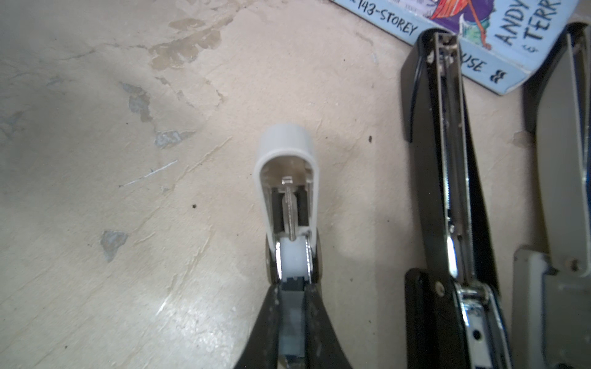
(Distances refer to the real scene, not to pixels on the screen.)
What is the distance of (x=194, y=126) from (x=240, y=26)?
3.49 inches

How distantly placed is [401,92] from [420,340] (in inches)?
5.61

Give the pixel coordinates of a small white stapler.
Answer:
[288,153]

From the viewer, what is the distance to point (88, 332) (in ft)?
0.379

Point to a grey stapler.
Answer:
[562,137]

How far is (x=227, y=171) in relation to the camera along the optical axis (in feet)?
0.452

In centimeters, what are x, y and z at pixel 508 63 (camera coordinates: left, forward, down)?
(-13.5, 13.0, -7.0)

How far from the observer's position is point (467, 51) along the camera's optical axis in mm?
138

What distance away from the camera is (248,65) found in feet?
0.520

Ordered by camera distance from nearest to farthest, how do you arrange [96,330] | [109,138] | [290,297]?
[290,297] < [96,330] < [109,138]

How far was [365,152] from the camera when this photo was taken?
139mm

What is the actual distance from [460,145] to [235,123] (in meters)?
0.135

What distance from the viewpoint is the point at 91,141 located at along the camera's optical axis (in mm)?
146

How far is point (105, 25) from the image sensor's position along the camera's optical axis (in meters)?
0.173

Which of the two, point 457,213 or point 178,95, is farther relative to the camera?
point 178,95

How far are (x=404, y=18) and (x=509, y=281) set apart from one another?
0.170 meters

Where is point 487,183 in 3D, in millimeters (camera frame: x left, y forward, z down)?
(-123, 131, 1)

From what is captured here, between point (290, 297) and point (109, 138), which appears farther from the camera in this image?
point (109, 138)

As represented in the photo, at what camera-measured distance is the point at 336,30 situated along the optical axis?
0.165 m

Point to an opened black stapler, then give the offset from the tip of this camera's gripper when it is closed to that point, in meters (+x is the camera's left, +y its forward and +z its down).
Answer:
[448,166], offset (-0.082, 0.013, -0.058)
